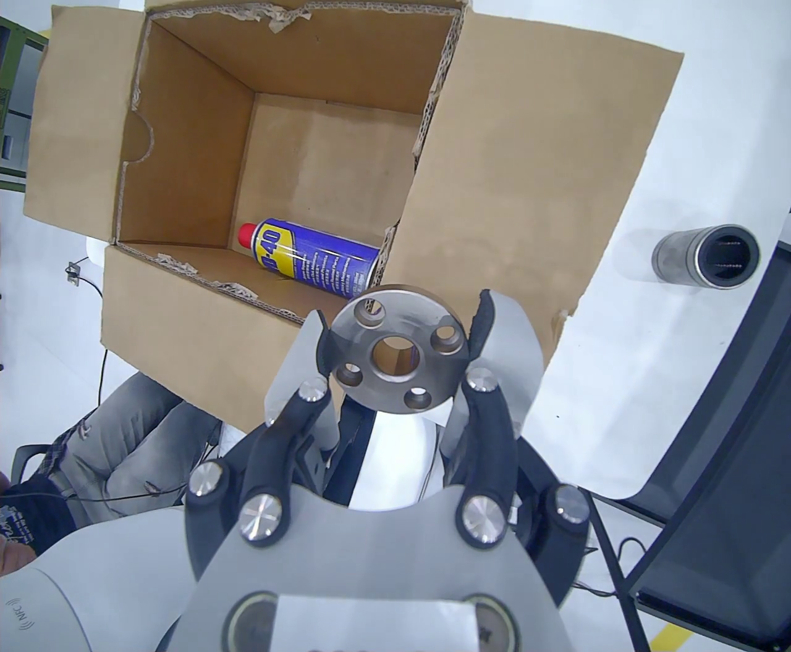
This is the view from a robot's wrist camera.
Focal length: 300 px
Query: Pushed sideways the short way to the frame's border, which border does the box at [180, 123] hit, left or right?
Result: left
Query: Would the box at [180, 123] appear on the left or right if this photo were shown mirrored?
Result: right
